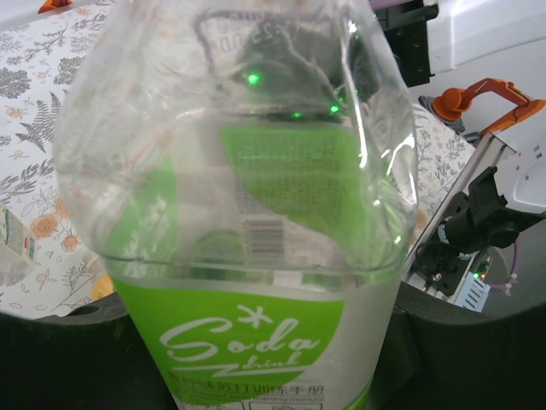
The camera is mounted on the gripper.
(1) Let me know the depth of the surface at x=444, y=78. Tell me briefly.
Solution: Its depth is about 70.2 centimetres.
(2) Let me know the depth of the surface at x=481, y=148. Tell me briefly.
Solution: Its depth is about 67.8 centimetres.
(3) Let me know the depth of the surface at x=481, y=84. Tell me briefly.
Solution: Its depth is about 66.2 centimetres.
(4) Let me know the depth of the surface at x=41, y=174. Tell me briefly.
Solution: Its depth is about 43.0 centimetres.
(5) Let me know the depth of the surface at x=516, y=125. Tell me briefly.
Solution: Its depth is about 66.7 centimetres.
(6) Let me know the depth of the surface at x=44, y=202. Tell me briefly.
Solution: Its depth is about 41.4 centimetres.
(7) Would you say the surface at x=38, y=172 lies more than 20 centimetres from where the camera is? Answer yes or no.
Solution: yes
